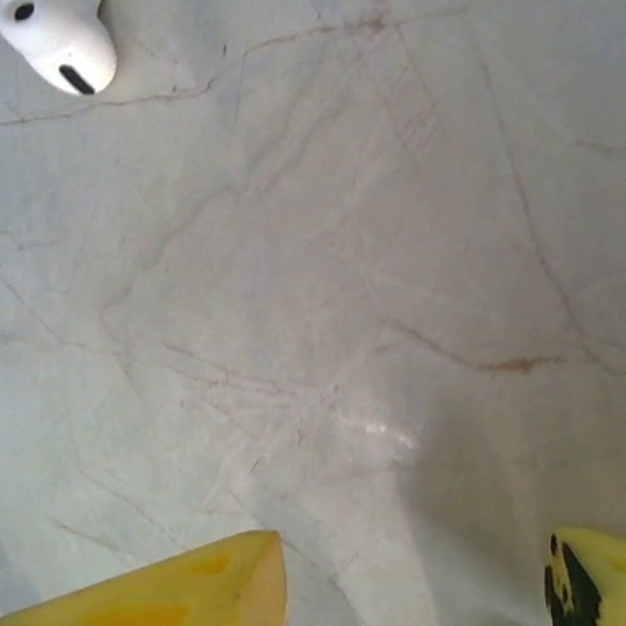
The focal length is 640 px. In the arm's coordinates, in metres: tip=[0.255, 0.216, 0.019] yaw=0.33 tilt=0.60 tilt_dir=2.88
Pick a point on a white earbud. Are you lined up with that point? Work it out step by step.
White earbud: pixel (56, 38)
Where the gripper would land, going straight down: (449, 534)
Gap right in the picture ≈ -0.067 m
Gap up in the picture ≈ 0.081 m
Picture right, in the arm's axes = (cos(yaw), sin(yaw)) = (cos(0.33), sin(0.33)) = (0.946, 0.324)
Picture up, in the arm's axes = (-sin(yaw), cos(yaw)) = (-0.324, 0.946)
Move = gap right × picture right + gap up × picture up = -0.067 × (0.946, 0.324) + 0.081 × (-0.324, 0.946) = (-0.090, 0.055) m
New position = tip + move = (0.255, 0.216) + (-0.090, 0.055) = (0.165, 0.271) m
Length of the move = √((-0.090)² + 0.055²) = 0.105 m
Lined up (within 0.02 m)? 0.105 ≥ 0.02, so no
